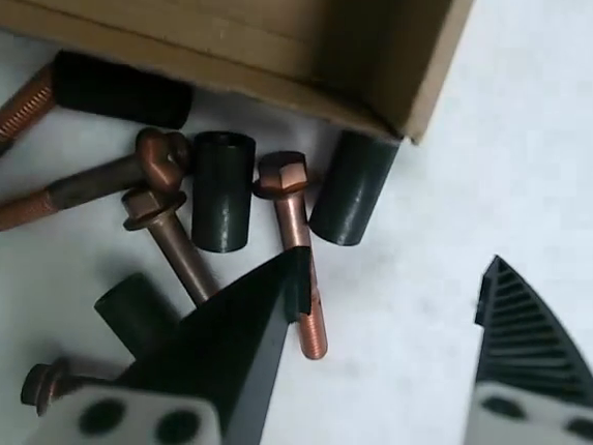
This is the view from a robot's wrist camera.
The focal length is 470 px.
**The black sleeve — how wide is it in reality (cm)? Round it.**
~2 cm

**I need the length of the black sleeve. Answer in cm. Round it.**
~4 cm

